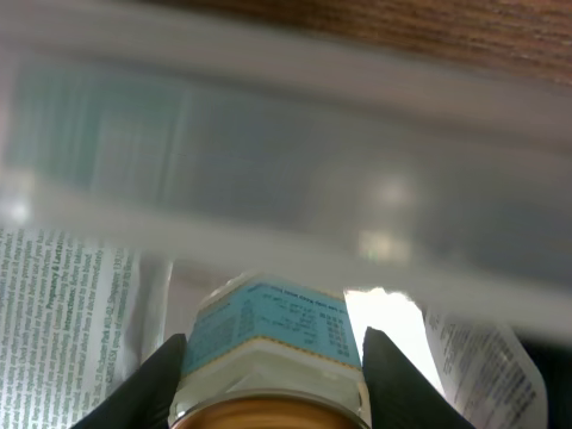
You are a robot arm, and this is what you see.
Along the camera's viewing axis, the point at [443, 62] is 10.3 cm out.
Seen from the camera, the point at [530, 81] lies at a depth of 10.4 cm.
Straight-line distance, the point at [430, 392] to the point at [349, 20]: 8.6 cm.
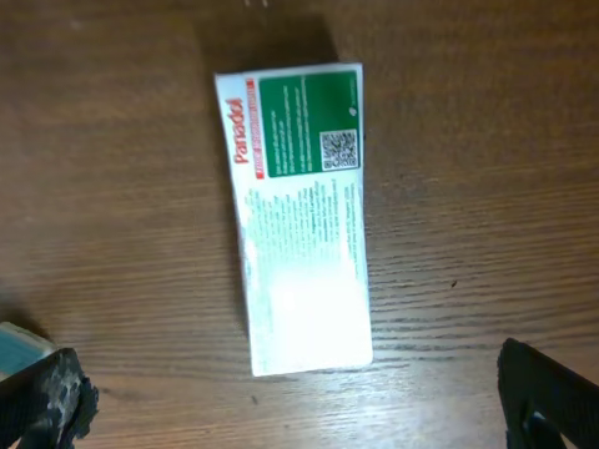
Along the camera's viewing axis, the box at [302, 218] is 15.2 cm out.
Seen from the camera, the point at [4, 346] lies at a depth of 16.4 cm.
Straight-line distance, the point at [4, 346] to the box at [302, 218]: 13.9 cm.
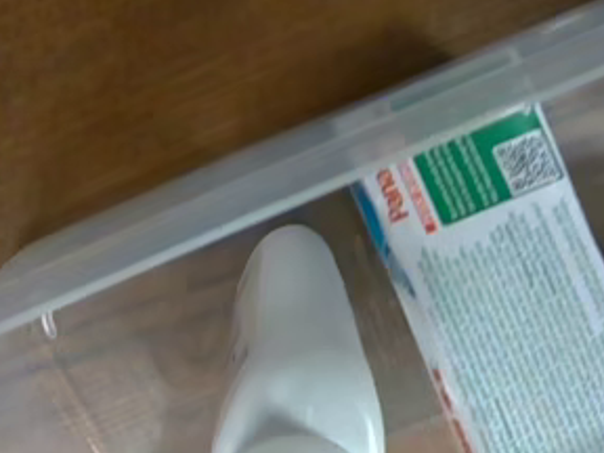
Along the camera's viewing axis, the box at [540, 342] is 16.8 cm out.
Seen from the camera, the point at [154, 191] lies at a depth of 20.4 cm.
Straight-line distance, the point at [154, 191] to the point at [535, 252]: 10.9 cm.
